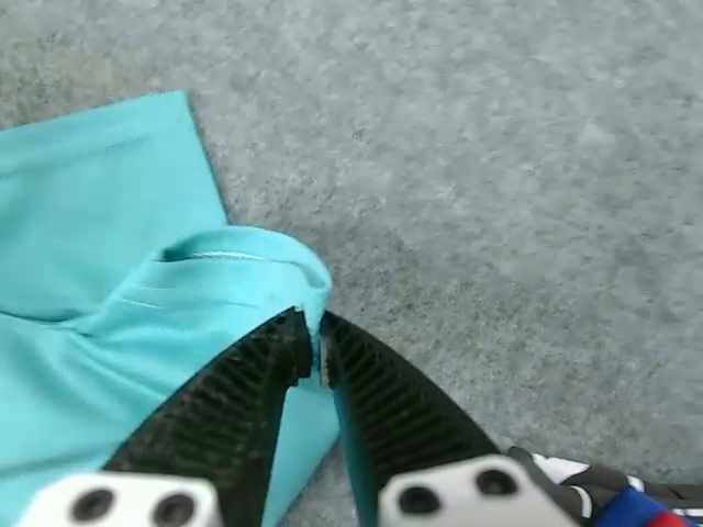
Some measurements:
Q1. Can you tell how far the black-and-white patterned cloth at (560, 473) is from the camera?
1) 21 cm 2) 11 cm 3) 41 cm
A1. 1) 21 cm

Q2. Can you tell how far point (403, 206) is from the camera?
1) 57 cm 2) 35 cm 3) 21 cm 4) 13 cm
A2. 3) 21 cm

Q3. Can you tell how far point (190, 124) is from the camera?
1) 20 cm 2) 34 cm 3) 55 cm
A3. 1) 20 cm

